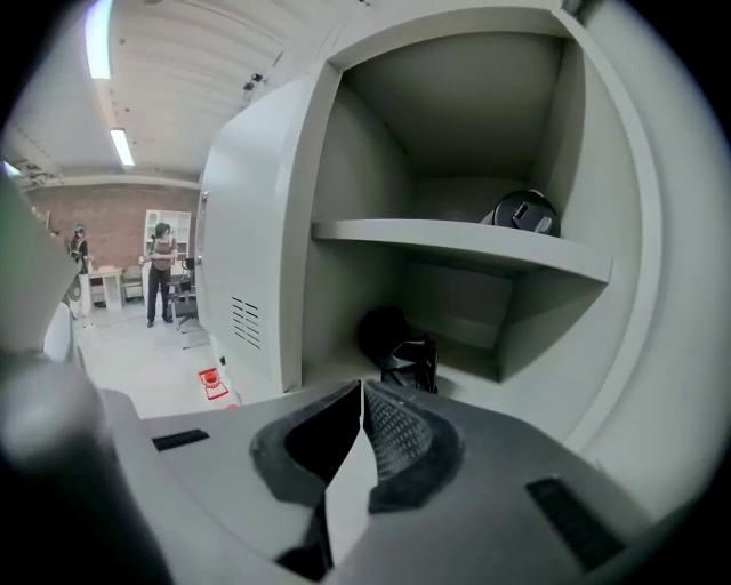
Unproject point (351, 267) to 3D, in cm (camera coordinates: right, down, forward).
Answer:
(-2.5, -4.2, 27.9)

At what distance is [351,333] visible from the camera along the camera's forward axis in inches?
12.57

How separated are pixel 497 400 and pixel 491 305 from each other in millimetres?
249

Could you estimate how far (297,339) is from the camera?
0.609 feet

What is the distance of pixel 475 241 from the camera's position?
10.9 centimetres

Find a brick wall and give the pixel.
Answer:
(107, 223)

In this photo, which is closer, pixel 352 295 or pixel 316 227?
pixel 316 227

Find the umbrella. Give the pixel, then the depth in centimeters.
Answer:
(408, 357), 19.9 centimeters

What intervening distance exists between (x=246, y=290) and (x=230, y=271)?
49mm

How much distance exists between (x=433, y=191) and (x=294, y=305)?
18.77 inches

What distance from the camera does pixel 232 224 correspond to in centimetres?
19.2

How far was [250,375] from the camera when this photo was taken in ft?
0.822

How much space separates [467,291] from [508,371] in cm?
22.9

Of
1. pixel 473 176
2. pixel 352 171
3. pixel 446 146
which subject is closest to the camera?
pixel 352 171

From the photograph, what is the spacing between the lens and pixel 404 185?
373 millimetres

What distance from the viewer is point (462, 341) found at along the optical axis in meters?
0.432

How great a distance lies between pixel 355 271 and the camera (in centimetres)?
29.1

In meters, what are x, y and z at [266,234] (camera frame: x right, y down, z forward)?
(-0.107, -0.063, 0.166)

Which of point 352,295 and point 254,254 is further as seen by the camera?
point 352,295
